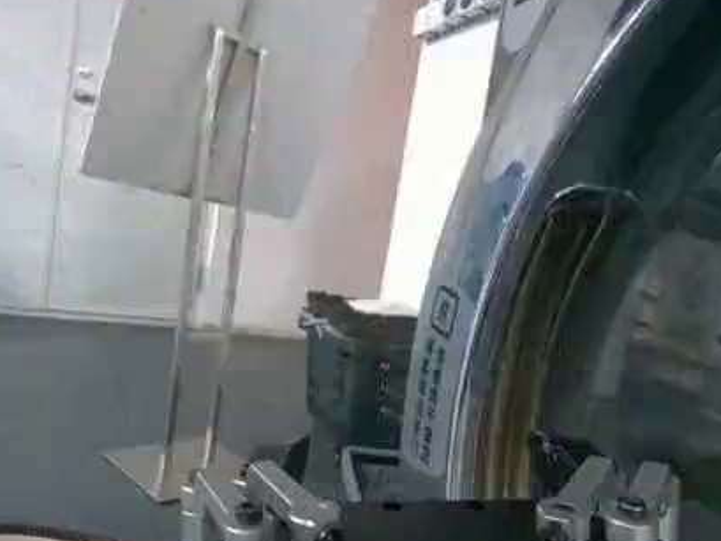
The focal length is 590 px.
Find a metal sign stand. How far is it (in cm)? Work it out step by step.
Position in the image: (156, 464)
Opposite edges: (159, 500), (258, 113)
Apparent size = √((258 - 159)² + (500 - 113)²) = 399 px
Real size ≈ 88.4 cm
Depth = focal length × real size / apparent size = 590 × 88.4 / 399 = 130.7 cm
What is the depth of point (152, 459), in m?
1.42
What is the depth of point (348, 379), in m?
1.47
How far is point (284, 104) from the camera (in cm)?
136.8
